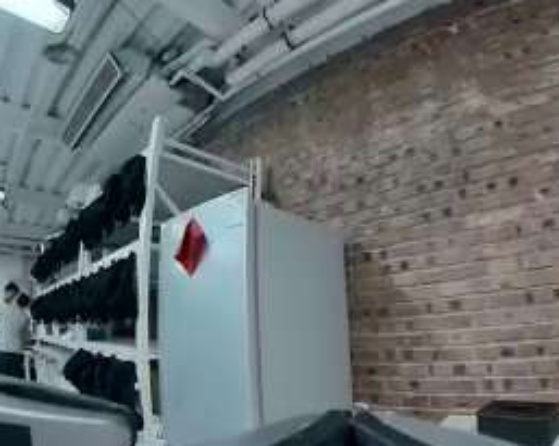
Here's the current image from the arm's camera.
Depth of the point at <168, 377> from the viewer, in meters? 1.115
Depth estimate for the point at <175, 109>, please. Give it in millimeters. 2306
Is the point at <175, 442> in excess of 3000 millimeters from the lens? No
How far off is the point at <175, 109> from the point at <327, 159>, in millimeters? 1288
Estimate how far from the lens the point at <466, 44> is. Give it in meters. 1.212
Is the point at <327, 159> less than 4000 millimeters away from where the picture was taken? Yes
